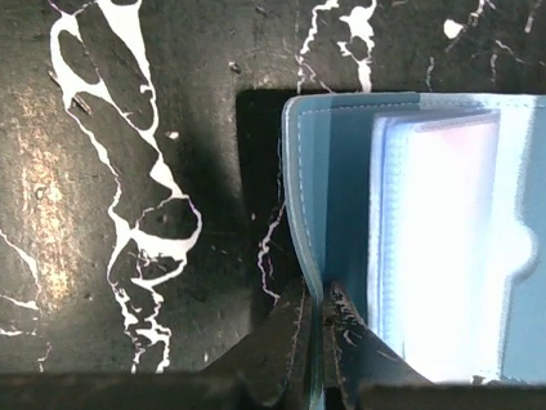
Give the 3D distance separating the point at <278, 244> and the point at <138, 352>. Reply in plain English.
The distance separating the point at <278, 244> and the point at <138, 352> is roughly 5.6 centimeters.

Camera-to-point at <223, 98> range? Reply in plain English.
The estimated depth of the point at <223, 98> from the camera is 14.8 centimeters.

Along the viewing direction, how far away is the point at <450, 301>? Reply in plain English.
The range from the camera to the point at <450, 301> is 14.9 centimeters.

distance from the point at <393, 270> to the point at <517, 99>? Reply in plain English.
Between the point at <393, 270> and the point at <517, 99>, the distance is 7.1 centimeters.

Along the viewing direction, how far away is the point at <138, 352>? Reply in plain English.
The scene depth at the point at <138, 352> is 16.1 centimeters.

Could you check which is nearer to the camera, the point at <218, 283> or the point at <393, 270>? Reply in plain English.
Between the point at <218, 283> and the point at <393, 270>, the lens is nearest to the point at <393, 270>.

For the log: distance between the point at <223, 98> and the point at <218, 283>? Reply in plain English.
Measured in 3D, the distance from the point at <223, 98> to the point at <218, 283> is 5.7 centimeters.

